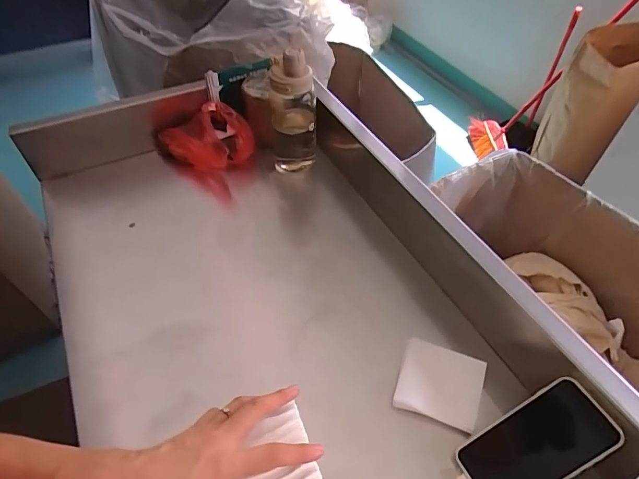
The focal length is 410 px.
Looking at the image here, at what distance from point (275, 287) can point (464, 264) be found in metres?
0.278

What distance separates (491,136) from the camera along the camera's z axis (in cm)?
207.6

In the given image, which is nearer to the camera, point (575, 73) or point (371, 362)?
point (371, 362)

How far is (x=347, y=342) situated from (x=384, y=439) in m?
0.123

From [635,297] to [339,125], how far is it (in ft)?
2.366

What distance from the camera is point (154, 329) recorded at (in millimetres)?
555

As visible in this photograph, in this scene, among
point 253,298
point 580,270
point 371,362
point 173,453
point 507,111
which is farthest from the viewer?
point 507,111

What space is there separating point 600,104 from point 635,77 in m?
0.136

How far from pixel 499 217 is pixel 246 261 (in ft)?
2.373

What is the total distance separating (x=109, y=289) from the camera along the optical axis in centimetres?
59.1

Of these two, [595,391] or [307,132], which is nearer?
[595,391]

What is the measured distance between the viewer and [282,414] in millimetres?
399

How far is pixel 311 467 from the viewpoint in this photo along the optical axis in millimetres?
370

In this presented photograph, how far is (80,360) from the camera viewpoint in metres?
0.527

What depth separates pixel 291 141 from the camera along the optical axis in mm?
742

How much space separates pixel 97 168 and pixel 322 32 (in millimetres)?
610

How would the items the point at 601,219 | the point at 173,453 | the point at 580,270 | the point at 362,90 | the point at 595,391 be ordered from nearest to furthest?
the point at 173,453 < the point at 595,391 < the point at 601,219 < the point at 580,270 < the point at 362,90

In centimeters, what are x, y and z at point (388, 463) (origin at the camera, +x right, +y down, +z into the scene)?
(7.7, 25.1, 45.7)

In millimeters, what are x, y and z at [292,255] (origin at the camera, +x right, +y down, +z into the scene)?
(-47, 27, 695)

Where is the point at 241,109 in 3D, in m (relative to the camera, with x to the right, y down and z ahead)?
(-0.147, -0.244, 0.768)

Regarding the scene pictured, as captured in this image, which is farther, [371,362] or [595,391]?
[371,362]

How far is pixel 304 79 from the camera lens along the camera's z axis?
0.630 m

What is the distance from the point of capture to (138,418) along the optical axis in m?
0.495
